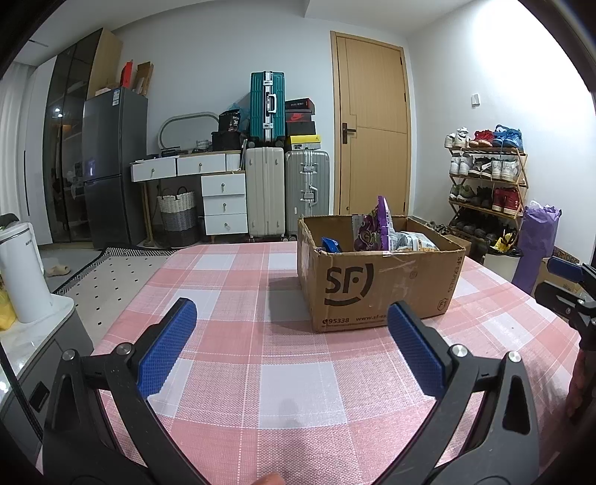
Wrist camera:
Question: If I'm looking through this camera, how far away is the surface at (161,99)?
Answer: Maybe 204.4 centimetres.

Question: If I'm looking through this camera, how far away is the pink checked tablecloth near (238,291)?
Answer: Maybe 40.8 centimetres.

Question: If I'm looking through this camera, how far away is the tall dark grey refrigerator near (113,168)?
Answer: Maybe 173.0 centimetres.

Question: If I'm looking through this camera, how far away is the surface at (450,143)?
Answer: Maybe 192.8 centimetres.

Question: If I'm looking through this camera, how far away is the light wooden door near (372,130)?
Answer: Maybe 239.3 centimetres.

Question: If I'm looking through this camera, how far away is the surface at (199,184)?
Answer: Maybe 209.0 centimetres.

